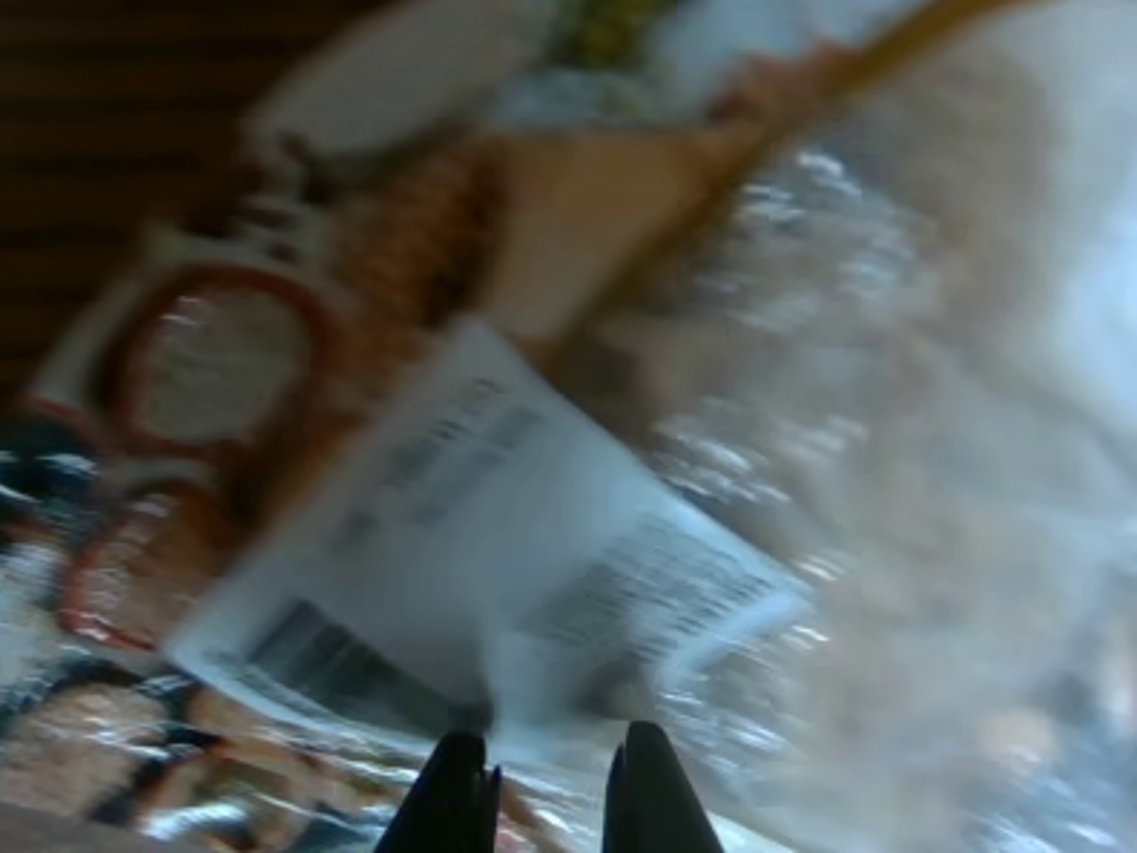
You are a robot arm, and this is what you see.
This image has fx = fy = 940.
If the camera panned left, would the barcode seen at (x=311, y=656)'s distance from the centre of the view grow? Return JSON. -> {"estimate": "no"}
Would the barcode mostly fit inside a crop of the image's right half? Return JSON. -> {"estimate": "no"}
